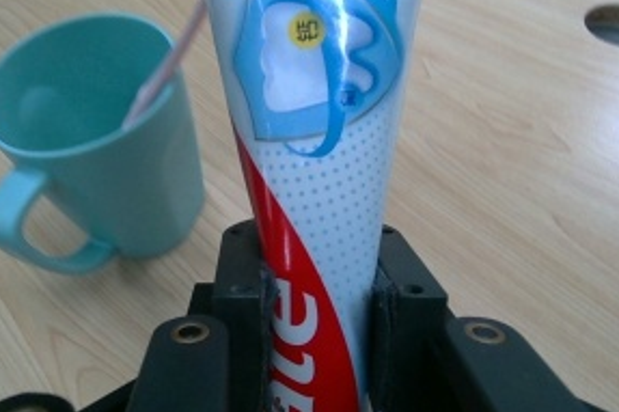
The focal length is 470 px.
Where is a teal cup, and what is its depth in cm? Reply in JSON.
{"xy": [117, 173], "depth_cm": 19.2}
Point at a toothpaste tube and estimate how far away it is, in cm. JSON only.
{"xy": [313, 31], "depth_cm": 6.6}
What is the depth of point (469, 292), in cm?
23.9
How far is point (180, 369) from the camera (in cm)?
6.1
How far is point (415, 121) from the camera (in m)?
0.302
